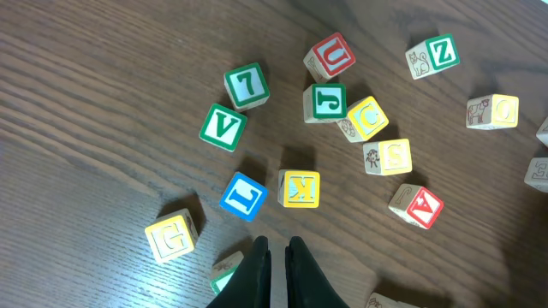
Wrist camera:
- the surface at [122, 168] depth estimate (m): 0.236
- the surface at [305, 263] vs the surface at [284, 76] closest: surface at [305, 263]
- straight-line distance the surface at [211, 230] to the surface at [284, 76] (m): 0.156
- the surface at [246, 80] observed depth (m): 0.224
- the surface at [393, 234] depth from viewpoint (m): 0.276
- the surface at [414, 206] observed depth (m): 0.248
